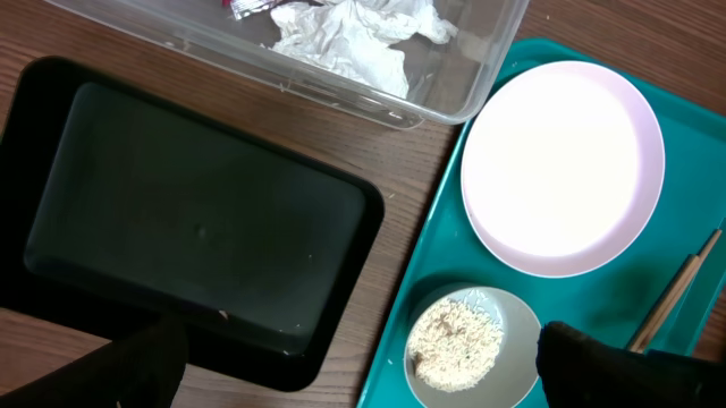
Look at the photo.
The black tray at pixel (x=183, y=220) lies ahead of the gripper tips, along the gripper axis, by 20.1 cm.
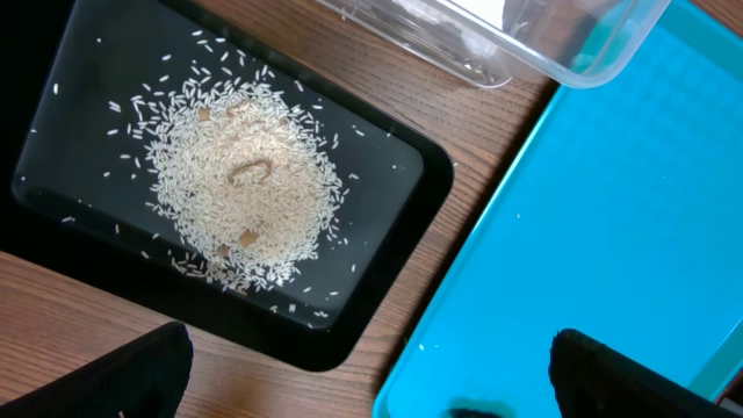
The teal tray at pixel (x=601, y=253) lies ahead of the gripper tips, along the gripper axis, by 19.7 cm.
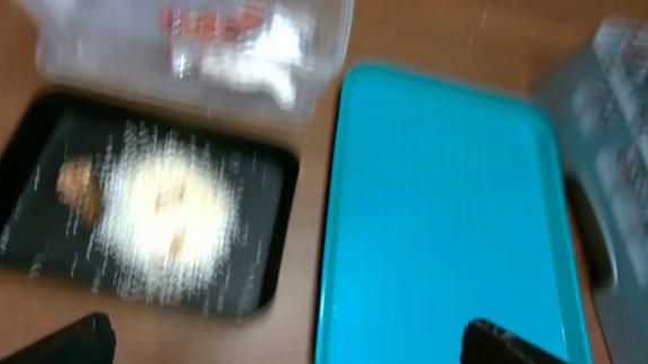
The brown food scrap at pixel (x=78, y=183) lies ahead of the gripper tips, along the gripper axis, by 25.1 cm.
